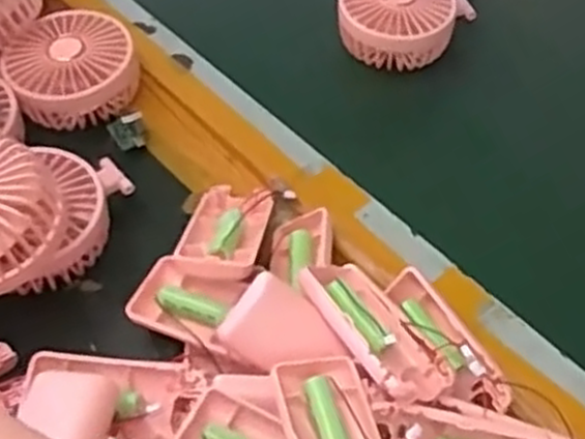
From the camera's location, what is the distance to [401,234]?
514 millimetres

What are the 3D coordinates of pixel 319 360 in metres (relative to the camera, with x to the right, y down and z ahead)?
(0.016, 0.072, 0.422)

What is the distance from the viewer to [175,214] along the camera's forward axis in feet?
1.784

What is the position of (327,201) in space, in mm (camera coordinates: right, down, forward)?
(25, -12, 534)

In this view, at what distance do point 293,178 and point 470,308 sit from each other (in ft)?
0.493

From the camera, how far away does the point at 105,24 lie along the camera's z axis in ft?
1.913

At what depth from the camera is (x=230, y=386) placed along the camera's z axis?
0.427 meters

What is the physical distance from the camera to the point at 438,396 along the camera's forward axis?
422mm

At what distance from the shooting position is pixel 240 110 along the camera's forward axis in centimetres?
59.2

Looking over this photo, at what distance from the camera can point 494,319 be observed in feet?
1.557

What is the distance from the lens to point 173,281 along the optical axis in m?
0.483

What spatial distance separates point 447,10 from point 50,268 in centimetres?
33.2

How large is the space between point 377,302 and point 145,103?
9.59 inches

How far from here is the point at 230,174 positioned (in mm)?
560

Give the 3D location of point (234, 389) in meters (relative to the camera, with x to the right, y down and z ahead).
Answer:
(-0.028, 0.087, 0.426)
